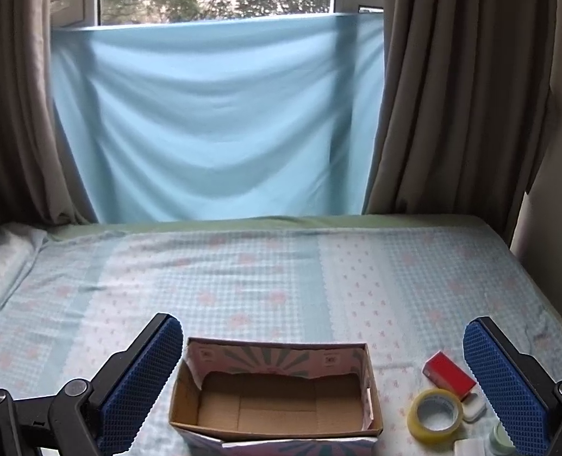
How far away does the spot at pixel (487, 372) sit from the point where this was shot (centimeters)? ~9.0 cm
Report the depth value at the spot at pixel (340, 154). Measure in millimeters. ~1181 mm
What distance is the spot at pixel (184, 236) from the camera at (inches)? ~41.6 in
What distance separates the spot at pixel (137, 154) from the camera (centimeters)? ~125.0 cm
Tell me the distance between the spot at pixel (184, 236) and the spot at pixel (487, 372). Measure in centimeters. ~104.0 cm
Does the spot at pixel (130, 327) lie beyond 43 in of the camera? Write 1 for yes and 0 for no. 0
